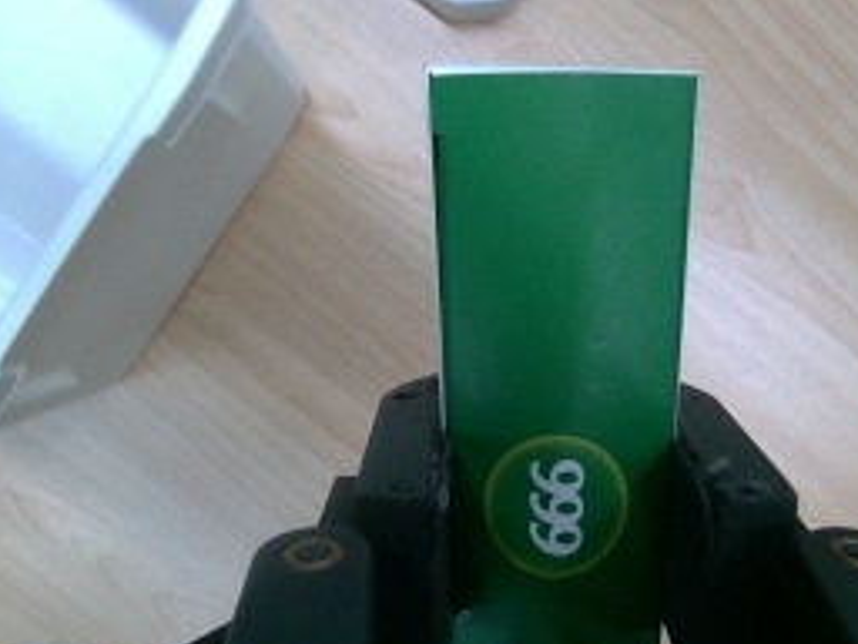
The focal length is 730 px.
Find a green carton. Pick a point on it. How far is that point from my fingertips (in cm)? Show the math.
Where the fingertips would meet: pixel (542, 441), depth ≈ 11.2 cm
Green carton: pixel (564, 333), depth ≈ 8.4 cm
Forward = object depth − fingertip depth = 8.4 − 11.2 = -2.8 cm
Right of the fingertips ≈ 0.0 cm
Down from the fingertips ≈ -1.4 cm
Total distance = √(forward² + right² + down²) = √((-2.8)² + 0.0² + (-1.4)²) = 3.1 cm
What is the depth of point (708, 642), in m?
0.082
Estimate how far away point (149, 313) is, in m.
0.281
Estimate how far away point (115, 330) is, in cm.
25.9
